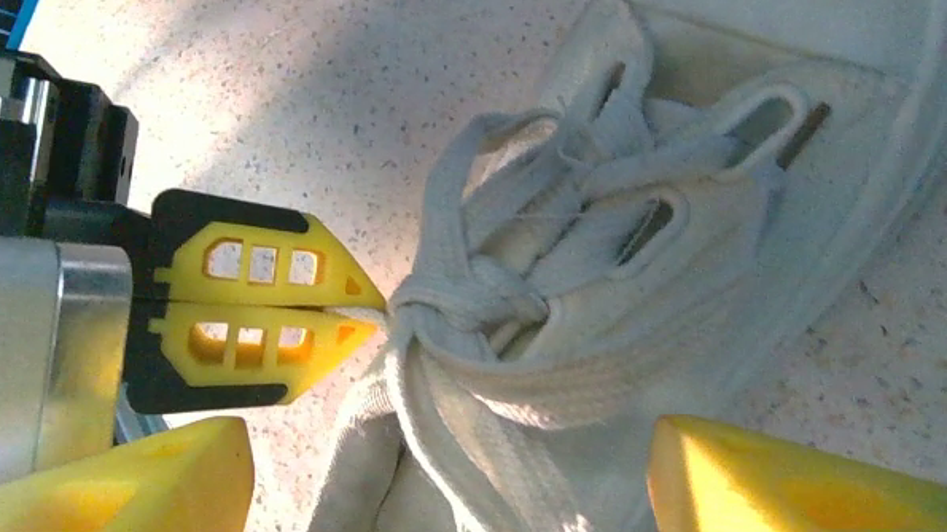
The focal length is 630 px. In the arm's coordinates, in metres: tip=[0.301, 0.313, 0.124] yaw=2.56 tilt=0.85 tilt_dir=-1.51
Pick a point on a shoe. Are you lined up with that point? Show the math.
Shoe: pixel (736, 129)
Where the gripper would land if lowered straight down: (567, 416)
Error right in the picture ≈ 0.035 m
Error up in the picture ≈ 0.059 m
Picture right, in the arm's axes = (cos(yaw), sin(yaw)) = (cos(2.56), sin(2.56)) = (-0.836, 0.549)
Picture up, in the arm's axes = (-sin(yaw), cos(yaw)) = (-0.549, -0.836)
Move = error right × picture right + error up × picture up = 0.035 × (-0.836, 0.549) + 0.059 × (-0.549, -0.836) = (-0.062, -0.030) m
Target = tip + move = (0.301, 0.313) + (-0.062, -0.030) = (0.239, 0.283) m
Distance to move = √((-0.062)² + (-0.030)²) = 0.069 m
Lined up (within 0.02 m)? 0.069 ≥ 0.02, so no
